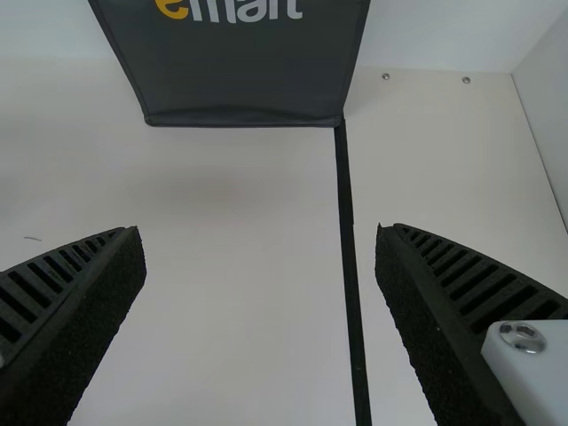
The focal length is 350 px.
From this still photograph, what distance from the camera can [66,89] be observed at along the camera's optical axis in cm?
54.6

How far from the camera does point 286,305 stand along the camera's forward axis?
422 mm

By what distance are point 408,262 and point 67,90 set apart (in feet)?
2.04

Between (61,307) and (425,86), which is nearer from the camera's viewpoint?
(61,307)

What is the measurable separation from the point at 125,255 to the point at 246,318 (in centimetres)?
33.1

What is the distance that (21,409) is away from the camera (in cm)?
6.2

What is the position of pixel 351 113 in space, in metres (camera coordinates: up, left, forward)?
(0.157, -0.105, 0.551)

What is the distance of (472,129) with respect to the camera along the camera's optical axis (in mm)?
550

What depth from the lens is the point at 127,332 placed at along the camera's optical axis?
0.40 m

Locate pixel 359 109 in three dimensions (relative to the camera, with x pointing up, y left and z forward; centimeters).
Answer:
(16.4, -12.0, 55.6)

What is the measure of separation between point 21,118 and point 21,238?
200 millimetres

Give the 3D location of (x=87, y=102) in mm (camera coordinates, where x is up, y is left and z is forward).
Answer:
(171, 307, 537)

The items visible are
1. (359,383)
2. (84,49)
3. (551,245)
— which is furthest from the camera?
(84,49)

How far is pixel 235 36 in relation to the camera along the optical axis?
38.0 cm

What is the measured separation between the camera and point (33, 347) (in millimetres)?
66

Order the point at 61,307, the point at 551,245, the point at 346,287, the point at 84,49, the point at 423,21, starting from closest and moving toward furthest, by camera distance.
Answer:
the point at 61,307 → the point at 346,287 → the point at 551,245 → the point at 423,21 → the point at 84,49

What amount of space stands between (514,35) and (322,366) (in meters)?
0.57

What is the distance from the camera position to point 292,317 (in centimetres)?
41.6

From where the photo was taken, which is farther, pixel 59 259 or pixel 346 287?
pixel 346 287

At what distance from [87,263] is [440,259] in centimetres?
9.3

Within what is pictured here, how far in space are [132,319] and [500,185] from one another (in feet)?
1.75

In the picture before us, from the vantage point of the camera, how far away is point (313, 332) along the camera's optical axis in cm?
41.0
